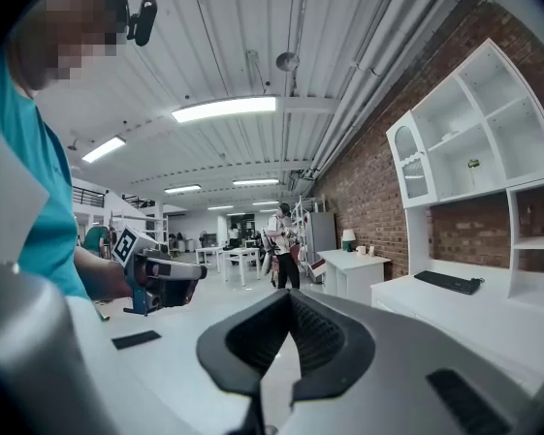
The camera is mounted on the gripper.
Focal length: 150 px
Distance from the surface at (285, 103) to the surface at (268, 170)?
2.01 m

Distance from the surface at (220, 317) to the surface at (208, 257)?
3.75 m

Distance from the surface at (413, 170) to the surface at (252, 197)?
4.48 m

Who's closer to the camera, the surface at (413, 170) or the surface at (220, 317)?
the surface at (413, 170)

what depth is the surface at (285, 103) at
1.66 m

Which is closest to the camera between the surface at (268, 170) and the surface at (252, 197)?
the surface at (268, 170)

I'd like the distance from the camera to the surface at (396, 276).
1.23 m

